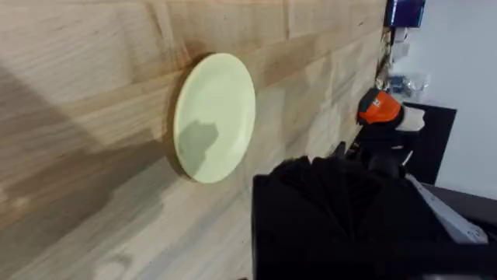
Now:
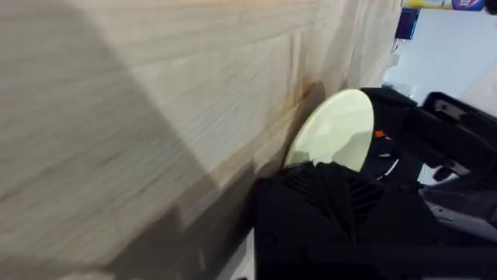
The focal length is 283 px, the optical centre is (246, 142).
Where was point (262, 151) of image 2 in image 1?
[135, 103]
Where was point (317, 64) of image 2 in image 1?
[209, 34]
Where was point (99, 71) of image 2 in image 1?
out of view
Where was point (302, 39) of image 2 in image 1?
[170, 8]
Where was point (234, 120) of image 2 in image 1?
[75, 66]
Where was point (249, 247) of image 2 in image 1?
[148, 192]
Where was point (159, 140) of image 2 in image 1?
out of view
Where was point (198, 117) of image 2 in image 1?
[15, 55]
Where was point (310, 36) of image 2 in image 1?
[186, 7]
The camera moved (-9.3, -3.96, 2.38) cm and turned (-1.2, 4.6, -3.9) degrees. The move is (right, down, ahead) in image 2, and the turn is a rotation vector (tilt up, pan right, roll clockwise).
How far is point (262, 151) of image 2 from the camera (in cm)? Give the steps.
Same point in image 1: (135, 103)
Lens distortion: small
With the camera's turn undone = (135, 103) rotated by (1.2, -4.6, 3.9) degrees = (111, 87)
Parallax in x = 111 - 262 = -151 px
Pixels from centre = 111 - 246 = -135 px
Depth = (focal length * move right - pixels from centre * move ahead) / parallax = (283 * (-9.3) - (-135) * 2.38) / (-151) = (-2631.9 - (-321.3)) / (-151) = -2310.6 / (-151) = 15.3 cm
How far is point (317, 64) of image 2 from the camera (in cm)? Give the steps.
Same point in image 1: (209, 34)
Lens distortion: small
With the camera's turn undone = (209, 34) rotated by (1.2, -4.6, 3.9) degrees = (193, 23)
Parallax in x = 193 - 317 = -124 px
Pixels from centre = 193 - 246 = -53 px
Depth = (focal length * move right - pixels from centre * move ahead) / parallax = (283 * (-9.3) - (-53) * 2.38) / (-124) = (-2631.9 - (-126.14)) / (-124) = -2505.76 / (-124) = 20.2 cm
